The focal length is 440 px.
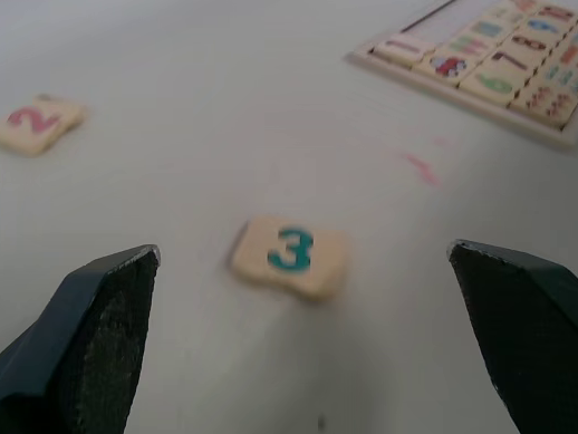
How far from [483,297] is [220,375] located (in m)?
0.07

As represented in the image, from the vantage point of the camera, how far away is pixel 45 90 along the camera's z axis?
8.05 inches

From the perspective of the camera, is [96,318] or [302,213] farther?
[302,213]

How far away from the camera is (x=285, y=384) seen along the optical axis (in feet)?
0.40

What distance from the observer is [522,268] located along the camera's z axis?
0.257 ft

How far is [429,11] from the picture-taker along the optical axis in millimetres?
319

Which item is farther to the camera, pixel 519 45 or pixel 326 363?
pixel 519 45

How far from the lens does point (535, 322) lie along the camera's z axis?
0.246ft

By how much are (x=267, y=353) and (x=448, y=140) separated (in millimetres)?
142

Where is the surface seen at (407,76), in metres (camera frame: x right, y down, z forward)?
(0.066, -0.078, 0.246)

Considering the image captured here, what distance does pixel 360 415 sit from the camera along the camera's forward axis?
117 mm

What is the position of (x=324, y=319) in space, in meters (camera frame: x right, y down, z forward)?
(0.011, 0.032, 0.136)

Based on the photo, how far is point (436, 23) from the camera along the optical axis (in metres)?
0.30

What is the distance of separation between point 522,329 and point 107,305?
0.07 m

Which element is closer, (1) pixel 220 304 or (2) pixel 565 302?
(2) pixel 565 302

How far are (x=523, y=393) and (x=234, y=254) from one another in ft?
0.31

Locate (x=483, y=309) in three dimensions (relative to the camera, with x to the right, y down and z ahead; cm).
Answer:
(3.9, 1.9, 9.1)

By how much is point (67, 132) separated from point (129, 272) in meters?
0.13

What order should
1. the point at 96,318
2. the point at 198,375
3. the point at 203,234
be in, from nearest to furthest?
the point at 96,318, the point at 198,375, the point at 203,234

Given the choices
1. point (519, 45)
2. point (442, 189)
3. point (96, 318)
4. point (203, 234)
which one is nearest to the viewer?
point (96, 318)

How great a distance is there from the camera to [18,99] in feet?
0.65

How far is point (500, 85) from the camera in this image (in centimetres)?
24.8

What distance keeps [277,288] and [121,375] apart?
0.233ft
